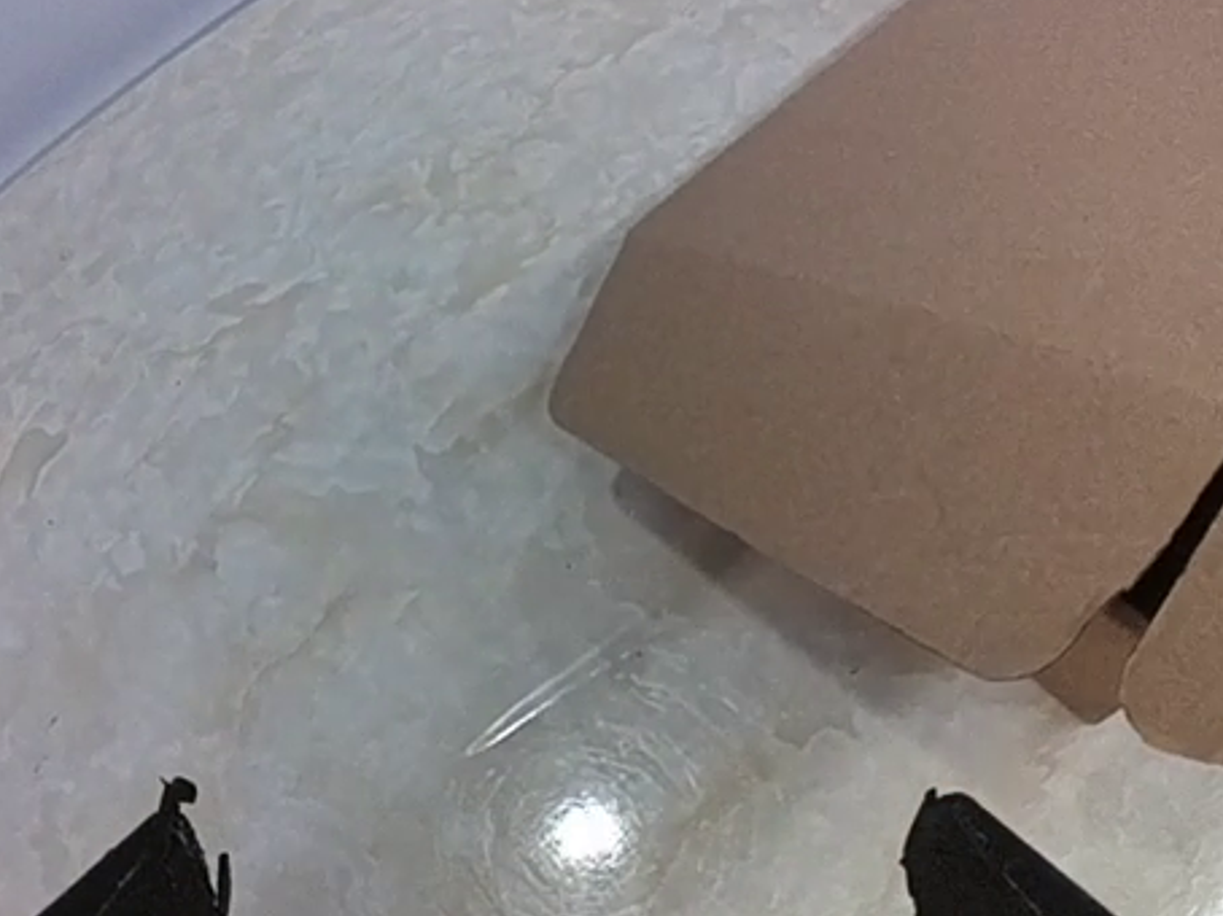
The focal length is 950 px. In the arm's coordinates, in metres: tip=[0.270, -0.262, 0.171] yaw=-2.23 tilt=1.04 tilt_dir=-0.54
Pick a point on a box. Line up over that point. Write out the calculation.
Box: at (976, 281)
Going straight down, the gripper lands at: (678, 903)
Error right in the image ≈ 0.079 m
Error up in the image ≈ 0.107 m
Image right, in the arm's axes = (cos(yaw), sin(yaw)) = (cos(-2.23), sin(-2.23)) = (-0.612, -0.790)
Image up, in the arm's axes = (-sin(yaw), cos(yaw)) = (0.790, -0.612)
Move = error right × image right + error up × image up = 0.079 × (-0.612, -0.790) + 0.107 × (0.790, -0.612) = (0.036, -0.128) m
New position = tip + move = (0.270, -0.262) + (0.036, -0.128) = (0.306, -0.390) m
Distance to move = √(0.036² + (-0.128)²) = 0.133 m
Lined up before the move (within 0.02 m)? 0.133 ≥ 0.02, so no
